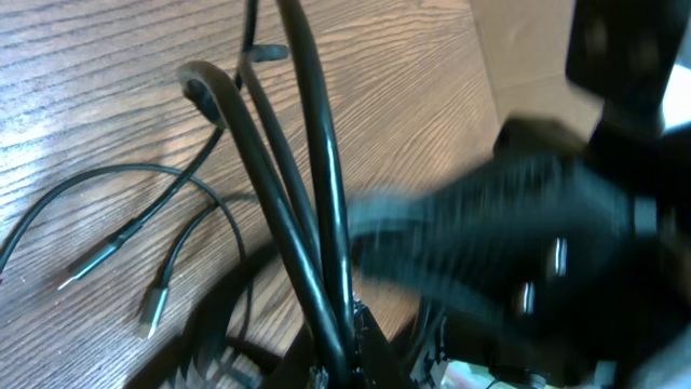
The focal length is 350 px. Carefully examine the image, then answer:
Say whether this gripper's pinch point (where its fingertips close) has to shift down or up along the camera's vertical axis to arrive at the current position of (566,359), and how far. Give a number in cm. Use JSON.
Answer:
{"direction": "down", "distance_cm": 2.5}

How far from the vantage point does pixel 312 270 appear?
6.8 cm

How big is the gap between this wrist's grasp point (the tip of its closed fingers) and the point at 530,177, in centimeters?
7.5

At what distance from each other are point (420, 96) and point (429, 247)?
451 mm

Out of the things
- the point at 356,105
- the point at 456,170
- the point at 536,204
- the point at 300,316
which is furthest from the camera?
the point at 456,170

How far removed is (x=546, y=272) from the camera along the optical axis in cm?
11.8

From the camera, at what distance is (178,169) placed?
23.8 cm

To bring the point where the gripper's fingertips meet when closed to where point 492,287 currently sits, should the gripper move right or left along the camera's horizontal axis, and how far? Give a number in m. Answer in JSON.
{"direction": "right", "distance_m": 0.052}

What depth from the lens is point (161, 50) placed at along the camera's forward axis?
235 millimetres

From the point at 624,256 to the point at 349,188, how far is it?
0.921 feet

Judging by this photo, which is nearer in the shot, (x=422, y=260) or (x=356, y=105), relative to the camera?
(x=422, y=260)

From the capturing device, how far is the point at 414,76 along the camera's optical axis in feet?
1.689

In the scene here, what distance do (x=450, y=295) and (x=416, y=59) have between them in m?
0.472

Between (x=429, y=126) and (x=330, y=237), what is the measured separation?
497 mm

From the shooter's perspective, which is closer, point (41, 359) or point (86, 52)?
point (41, 359)

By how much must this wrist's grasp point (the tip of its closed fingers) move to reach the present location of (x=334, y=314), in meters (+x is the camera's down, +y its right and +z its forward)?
(-0.009, -0.002, -0.023)

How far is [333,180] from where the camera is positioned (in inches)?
2.85

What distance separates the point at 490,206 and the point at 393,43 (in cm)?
42.4

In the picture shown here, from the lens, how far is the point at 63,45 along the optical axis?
0.194 metres

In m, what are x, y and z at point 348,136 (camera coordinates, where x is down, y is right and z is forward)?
(-0.064, 0.002, 0.384)

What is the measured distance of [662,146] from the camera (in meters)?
0.108

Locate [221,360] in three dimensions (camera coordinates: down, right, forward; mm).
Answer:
(118, -89, 250)

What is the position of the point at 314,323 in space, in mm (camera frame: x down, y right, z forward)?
(25, -6, 68)

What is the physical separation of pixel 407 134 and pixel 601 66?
37.4cm

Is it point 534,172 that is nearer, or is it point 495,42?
point 534,172

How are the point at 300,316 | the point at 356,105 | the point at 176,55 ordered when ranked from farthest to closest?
the point at 356,105 > the point at 300,316 > the point at 176,55

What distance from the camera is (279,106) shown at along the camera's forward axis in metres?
0.312
